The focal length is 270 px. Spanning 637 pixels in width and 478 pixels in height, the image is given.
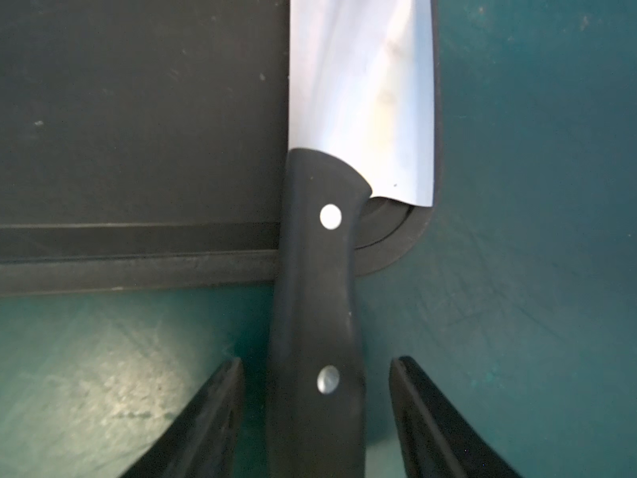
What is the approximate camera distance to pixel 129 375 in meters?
0.091

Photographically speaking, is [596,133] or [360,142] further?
[596,133]

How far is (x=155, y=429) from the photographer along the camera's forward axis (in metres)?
0.092

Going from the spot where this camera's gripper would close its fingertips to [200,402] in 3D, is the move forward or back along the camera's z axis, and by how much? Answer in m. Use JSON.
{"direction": "back", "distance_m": 0.019}

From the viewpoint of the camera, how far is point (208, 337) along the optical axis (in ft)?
0.319

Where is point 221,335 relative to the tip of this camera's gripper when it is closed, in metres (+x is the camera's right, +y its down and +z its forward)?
(-0.033, -0.015, 0.002)

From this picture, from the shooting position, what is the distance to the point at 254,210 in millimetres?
102

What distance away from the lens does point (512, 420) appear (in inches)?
5.00

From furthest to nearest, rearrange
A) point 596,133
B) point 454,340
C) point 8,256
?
point 596,133, point 454,340, point 8,256

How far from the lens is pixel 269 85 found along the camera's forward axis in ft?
0.346

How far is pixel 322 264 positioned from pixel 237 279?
3.3cm

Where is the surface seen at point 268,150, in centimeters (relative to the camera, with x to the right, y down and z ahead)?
(-2.0, -3.3, 10.5)

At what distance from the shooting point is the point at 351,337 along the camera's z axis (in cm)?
8.8

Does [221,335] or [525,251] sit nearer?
[221,335]

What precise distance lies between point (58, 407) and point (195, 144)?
9.4 cm

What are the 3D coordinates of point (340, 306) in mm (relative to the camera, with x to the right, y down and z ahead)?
(7, 20, 87)

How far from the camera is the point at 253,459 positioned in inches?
3.93

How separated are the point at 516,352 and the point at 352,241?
10.1cm

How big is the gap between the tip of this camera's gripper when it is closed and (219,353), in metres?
0.035

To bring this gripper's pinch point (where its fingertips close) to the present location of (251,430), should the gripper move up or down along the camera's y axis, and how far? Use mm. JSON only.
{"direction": "down", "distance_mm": 18}

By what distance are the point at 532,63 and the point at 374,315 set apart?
147 millimetres

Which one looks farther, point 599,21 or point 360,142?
point 599,21

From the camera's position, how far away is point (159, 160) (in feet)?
0.311

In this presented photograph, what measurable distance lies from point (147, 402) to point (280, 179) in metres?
0.088

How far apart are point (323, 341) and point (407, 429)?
0.099 ft

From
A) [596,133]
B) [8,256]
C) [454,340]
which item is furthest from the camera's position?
[596,133]

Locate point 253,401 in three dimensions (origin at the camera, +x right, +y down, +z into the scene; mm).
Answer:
(-24, 56, 100)
